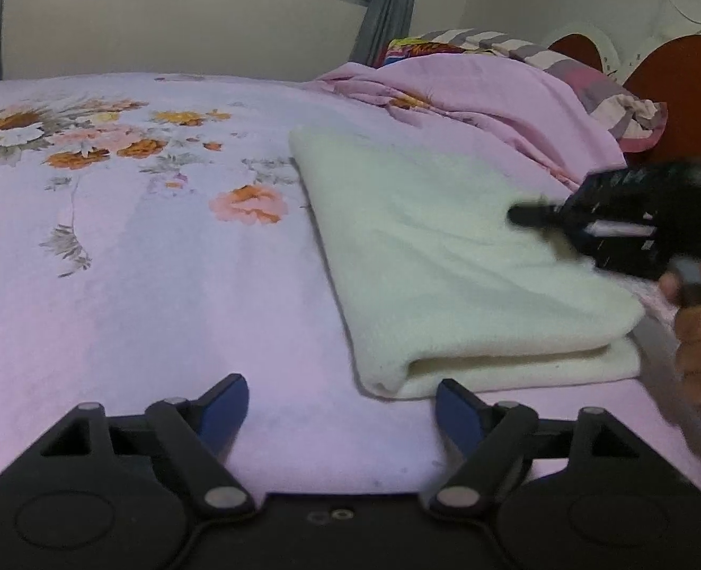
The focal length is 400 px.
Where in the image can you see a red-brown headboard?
(698, 86)

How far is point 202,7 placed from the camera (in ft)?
4.16

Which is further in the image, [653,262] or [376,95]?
[376,95]

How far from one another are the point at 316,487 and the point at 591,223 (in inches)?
8.33

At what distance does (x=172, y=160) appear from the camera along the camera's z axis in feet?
0.97

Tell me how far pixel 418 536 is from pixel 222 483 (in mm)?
36

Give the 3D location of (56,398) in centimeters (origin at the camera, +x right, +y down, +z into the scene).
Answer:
(-9.7, 3.7, 10.0)

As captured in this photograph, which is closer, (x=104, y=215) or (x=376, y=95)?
(x=104, y=215)

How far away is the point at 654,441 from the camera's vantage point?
0.15m

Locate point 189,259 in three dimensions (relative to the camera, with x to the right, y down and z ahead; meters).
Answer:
(-0.079, -0.013, 0.184)

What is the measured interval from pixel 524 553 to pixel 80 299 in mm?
173

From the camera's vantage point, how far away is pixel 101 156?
27.7cm

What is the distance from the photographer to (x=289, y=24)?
143.4 centimetres

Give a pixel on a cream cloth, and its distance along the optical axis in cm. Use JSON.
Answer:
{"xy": [438, 250], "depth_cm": 22.1}

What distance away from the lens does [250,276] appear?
0.19 meters

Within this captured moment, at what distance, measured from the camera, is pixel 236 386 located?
0.391 ft

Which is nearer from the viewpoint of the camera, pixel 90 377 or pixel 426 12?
pixel 90 377

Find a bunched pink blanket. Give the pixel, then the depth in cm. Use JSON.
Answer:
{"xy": [486, 102], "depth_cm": 65.8}

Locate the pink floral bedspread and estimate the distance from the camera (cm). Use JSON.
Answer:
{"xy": [115, 277], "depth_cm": 15.8}

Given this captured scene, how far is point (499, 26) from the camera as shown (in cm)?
137.0

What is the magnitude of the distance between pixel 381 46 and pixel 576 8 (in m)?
0.86
